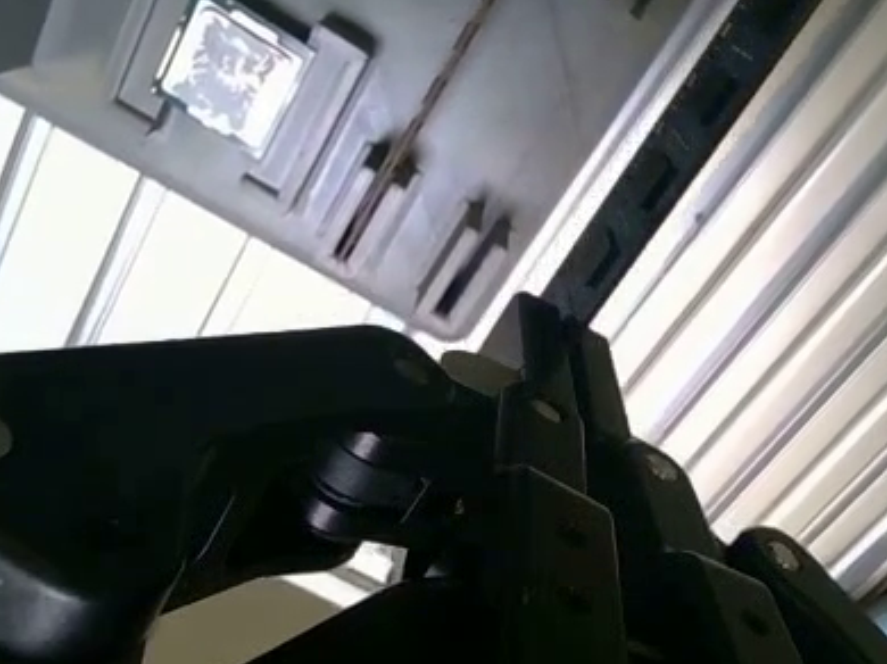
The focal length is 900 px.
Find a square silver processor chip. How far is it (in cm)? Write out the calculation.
Position in the image: (233, 69)
Endpoints: (174, 38), (288, 99)
Span in pixels = √((288 - 174)² + (99 - 38)²) = 129 px
True span ≈ 3.6 cm
Depth = focal length × true span / span in pixels = 900 × 3.6 / 129 = 25.1 cm
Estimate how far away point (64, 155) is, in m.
0.293
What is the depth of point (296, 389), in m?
0.097
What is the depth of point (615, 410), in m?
0.134
